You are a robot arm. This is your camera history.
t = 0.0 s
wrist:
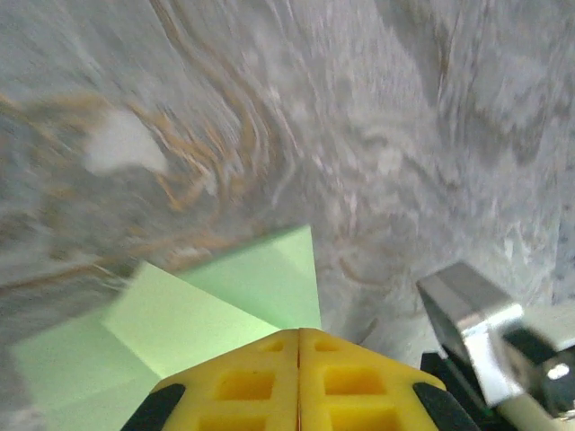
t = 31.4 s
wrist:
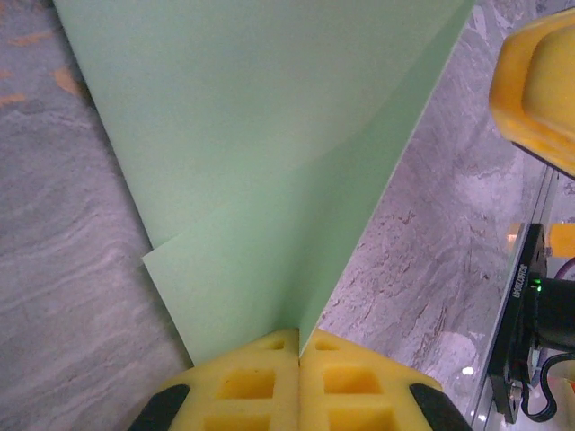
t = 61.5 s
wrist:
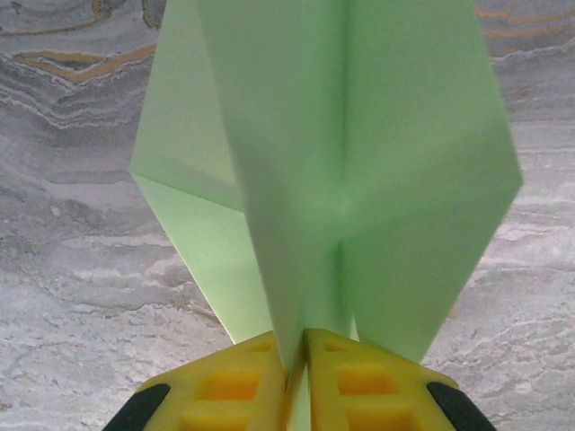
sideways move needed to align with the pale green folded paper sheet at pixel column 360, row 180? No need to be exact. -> Right: 16 mm
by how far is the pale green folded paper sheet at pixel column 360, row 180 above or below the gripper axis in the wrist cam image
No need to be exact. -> Up: 41 mm
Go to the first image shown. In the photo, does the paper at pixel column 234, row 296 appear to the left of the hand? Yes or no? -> Yes
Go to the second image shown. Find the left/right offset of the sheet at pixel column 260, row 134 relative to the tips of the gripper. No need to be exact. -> Left: 9 mm
